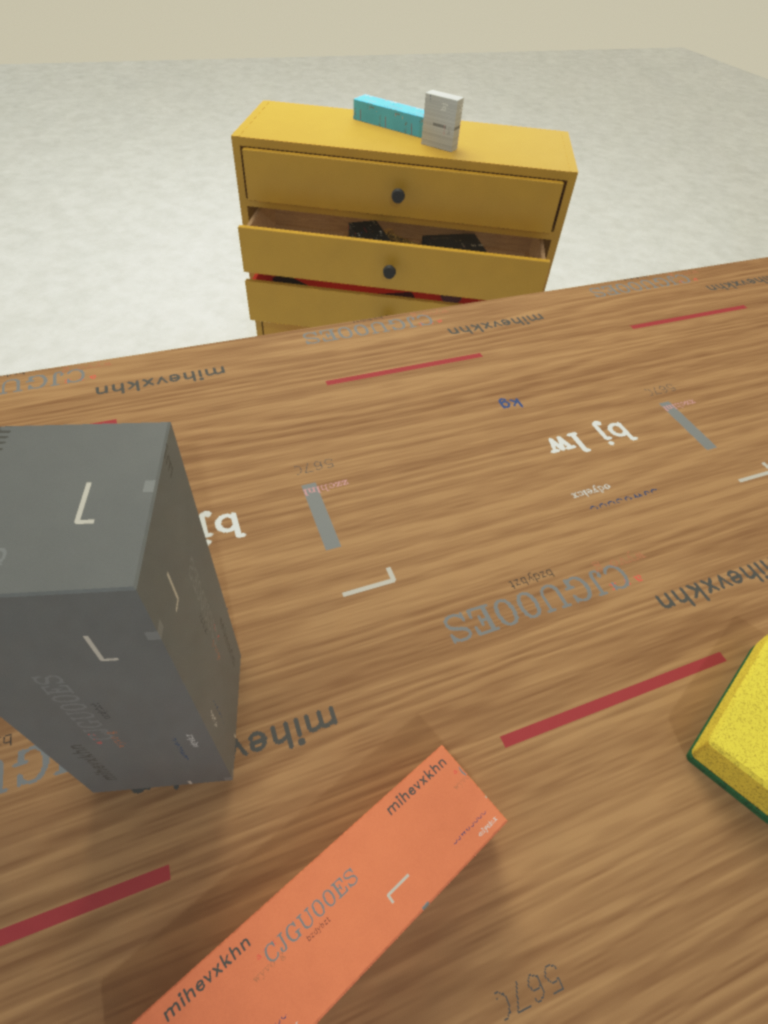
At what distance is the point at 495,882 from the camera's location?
28.5 cm

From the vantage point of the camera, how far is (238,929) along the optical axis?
0.24 metres

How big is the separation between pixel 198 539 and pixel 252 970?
0.18 metres

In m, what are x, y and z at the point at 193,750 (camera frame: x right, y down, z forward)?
(-0.089, 0.112, 0.268)

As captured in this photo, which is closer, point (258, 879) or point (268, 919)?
point (268, 919)

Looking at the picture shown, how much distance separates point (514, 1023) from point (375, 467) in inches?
13.62

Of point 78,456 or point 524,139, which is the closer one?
point 78,456

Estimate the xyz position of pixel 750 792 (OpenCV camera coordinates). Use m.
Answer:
(0.195, 0.150, 0.305)

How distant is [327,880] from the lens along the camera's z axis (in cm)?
25.1

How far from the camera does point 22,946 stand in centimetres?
25.9

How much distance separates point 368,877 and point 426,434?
1.110 ft

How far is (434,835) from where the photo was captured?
26.5 cm

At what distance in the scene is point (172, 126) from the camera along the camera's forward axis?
289.1cm

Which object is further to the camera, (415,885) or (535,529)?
(535,529)

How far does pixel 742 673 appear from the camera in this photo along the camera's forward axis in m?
0.35

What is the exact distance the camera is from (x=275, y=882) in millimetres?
280

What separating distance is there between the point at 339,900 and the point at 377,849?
2.5cm
